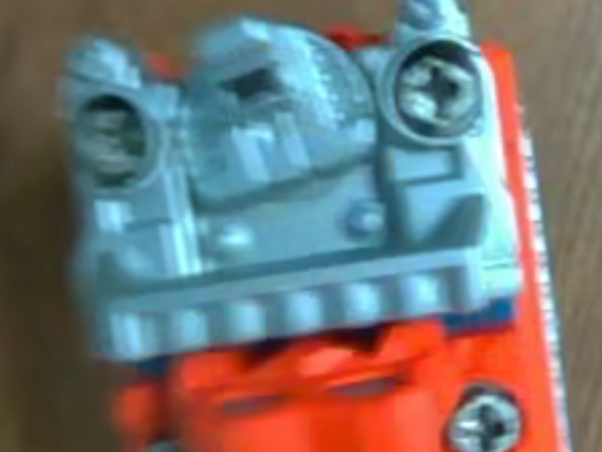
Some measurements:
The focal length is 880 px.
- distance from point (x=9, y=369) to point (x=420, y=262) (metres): 0.108
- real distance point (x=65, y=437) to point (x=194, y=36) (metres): 0.085
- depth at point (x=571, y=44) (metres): 0.160
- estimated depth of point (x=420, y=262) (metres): 0.107
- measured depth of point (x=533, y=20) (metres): 0.161
